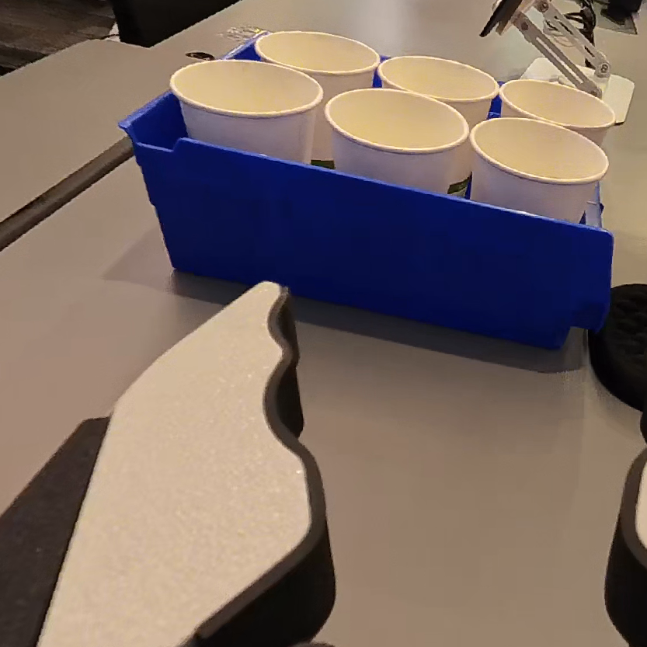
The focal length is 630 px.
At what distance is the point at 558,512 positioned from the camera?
0.299 m

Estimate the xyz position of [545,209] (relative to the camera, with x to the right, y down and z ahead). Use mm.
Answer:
(135, -69, 351)

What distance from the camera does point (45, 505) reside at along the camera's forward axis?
0.086m

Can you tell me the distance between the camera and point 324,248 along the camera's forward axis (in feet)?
1.282

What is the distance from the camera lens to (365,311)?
42.1cm

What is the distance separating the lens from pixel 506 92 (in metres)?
0.439

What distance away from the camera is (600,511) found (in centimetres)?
29.8

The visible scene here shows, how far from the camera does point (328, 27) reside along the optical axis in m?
1.014

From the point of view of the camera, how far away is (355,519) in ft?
0.990

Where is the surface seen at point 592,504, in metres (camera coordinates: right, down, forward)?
(0.142, 0.095, 0.301)

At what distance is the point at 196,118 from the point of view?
1.293ft

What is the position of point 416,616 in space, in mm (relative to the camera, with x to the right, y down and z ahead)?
(43, 125, 264)
